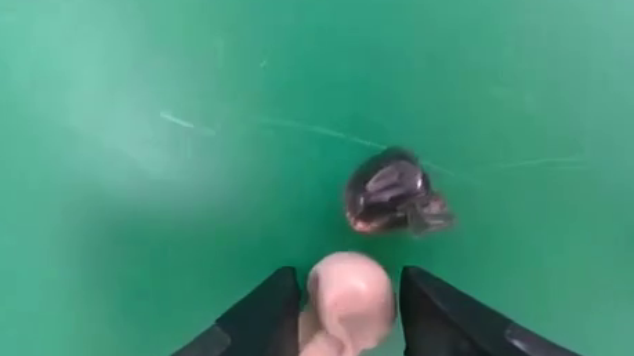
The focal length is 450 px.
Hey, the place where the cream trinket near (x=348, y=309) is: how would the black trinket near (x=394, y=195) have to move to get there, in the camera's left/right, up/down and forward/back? left: 1.0 cm / down: 2.6 cm / back: 0.1 cm
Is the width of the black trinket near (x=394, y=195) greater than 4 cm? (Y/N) N
